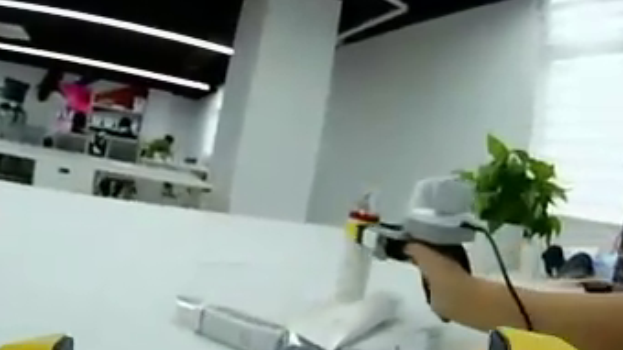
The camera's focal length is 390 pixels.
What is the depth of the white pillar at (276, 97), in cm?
355.3
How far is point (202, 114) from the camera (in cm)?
535.9
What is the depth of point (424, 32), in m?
3.34
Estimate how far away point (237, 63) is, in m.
3.52
